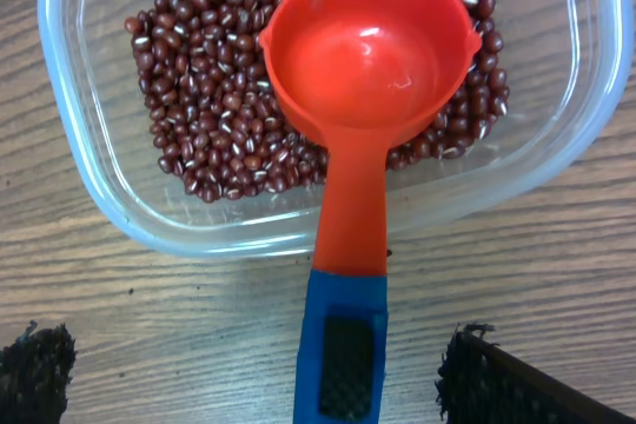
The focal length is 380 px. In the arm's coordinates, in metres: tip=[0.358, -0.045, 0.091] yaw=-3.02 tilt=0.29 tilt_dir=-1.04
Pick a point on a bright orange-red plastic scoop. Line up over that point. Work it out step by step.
Bright orange-red plastic scoop: pixel (368, 58)
Going straight down, the gripper lands at: (285, 250)
Offset right in the picture ≈ 0.030 m
Offset up in the picture ≈ 0.082 m
Picture right, in the arm's axes = (cos(yaw), sin(yaw)) = (cos(-3.02), sin(-3.02)) = (-0.993, -0.121)
Picture up, in the arm's axes = (-sin(yaw), cos(yaw)) = (0.121, -0.993)
Move = offset right · picture right + offset up · picture up = 0.030 · (-0.993, -0.121) + 0.082 · (0.121, -0.993) = (-0.020, -0.085) m
New position = tip + move = (0.358, -0.045) + (-0.020, -0.085) = (0.338, -0.130) m
Length of the move = √((-0.020)² + (-0.085)²) = 0.087 m
Already lined up (within 0.02 m)? 0.087 ≥ 0.02, so no
